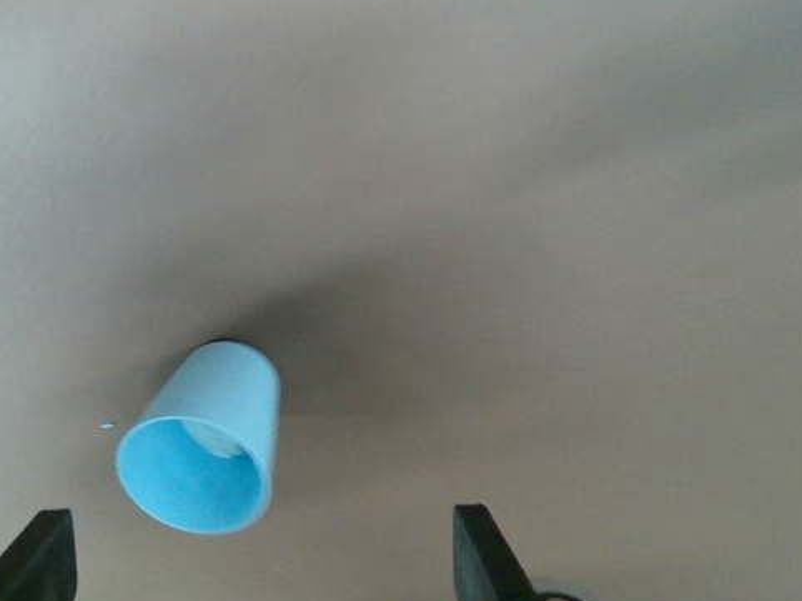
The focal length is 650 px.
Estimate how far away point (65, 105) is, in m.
0.319
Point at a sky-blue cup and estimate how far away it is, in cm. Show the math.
Position in the image: (197, 456)
Edge pixels: (189, 532), (205, 345)
Span in the image = √((205 - 189)² + (532 - 345)²) = 188 px
Real span ≈ 9.9 cm
Depth = focal length · real span / span in the image = 650 · 9.9 / 188 = 34.2 cm
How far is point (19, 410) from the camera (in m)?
0.425
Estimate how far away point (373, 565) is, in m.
0.444
